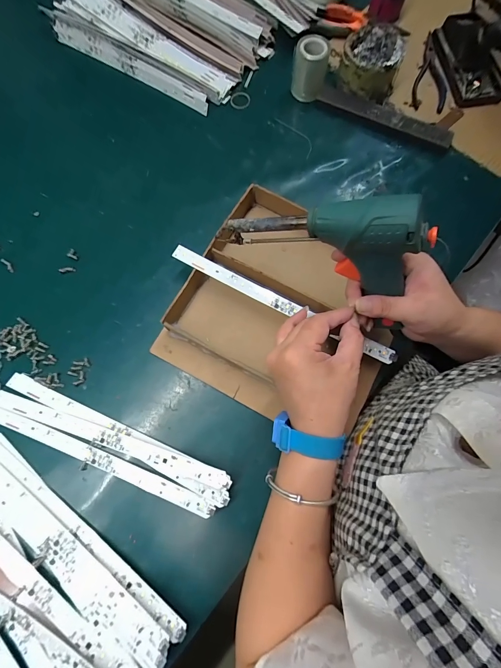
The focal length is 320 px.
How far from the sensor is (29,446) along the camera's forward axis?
0.363 meters

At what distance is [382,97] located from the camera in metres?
0.508

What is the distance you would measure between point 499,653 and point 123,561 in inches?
12.77

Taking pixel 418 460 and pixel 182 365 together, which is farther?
pixel 182 365

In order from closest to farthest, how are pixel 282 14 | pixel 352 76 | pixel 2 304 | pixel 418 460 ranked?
1. pixel 418 460
2. pixel 2 304
3. pixel 352 76
4. pixel 282 14

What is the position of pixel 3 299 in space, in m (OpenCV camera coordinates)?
(-0.319, -0.045, 0.410)

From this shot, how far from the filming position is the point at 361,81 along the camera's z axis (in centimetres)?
47.0

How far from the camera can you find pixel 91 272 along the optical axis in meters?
0.424

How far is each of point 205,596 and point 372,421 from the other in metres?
0.247

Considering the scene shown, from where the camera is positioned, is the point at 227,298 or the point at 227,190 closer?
the point at 227,298

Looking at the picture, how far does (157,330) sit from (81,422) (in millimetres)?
137

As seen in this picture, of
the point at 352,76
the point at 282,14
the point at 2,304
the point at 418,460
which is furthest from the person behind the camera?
the point at 282,14

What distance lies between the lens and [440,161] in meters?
0.480

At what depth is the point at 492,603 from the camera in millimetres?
139

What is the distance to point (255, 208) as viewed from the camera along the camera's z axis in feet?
1.477

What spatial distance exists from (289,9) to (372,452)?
0.683 m

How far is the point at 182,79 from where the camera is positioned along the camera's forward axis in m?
0.496

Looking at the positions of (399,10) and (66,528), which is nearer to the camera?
(66,528)

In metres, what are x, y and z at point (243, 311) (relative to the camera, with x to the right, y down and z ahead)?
(-0.009, -0.028, 0.399)

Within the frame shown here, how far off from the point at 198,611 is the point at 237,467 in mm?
140

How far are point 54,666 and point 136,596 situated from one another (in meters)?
0.094

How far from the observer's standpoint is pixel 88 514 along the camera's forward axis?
1.124 feet

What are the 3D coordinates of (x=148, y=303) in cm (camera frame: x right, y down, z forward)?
(-13.3, -3.9, 41.3)
